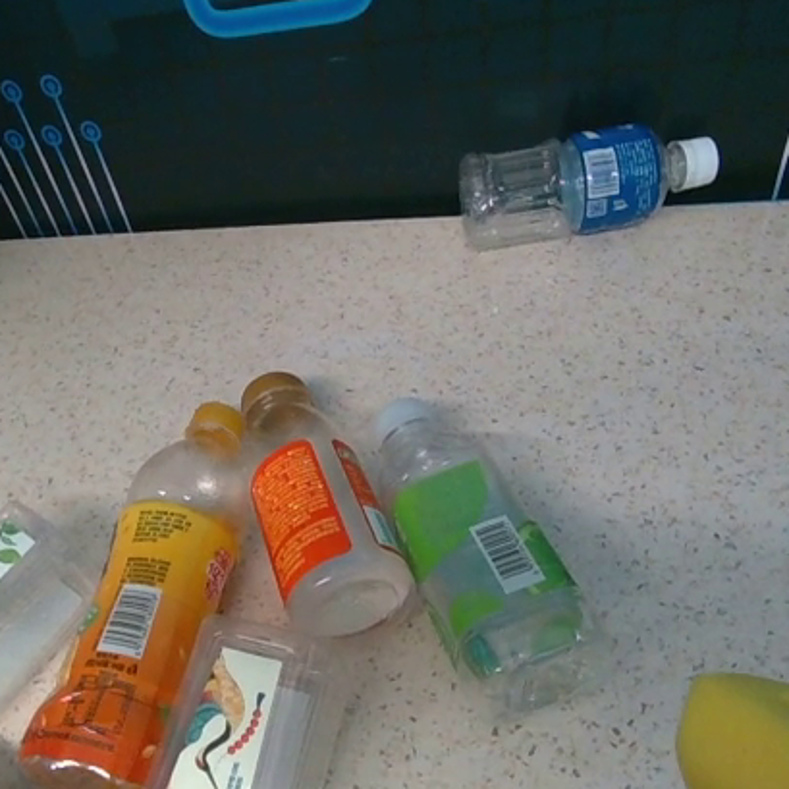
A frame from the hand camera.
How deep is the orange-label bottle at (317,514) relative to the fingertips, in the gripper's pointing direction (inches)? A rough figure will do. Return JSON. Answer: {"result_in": 8}
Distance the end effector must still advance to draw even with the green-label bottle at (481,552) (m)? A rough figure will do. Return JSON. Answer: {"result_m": 0.19}
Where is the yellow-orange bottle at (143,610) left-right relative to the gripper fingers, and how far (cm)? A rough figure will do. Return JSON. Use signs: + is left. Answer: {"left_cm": 6}
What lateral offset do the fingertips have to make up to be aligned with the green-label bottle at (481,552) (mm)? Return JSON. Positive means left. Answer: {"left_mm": -75}
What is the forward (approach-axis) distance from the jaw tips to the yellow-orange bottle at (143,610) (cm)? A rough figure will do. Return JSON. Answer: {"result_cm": 19}
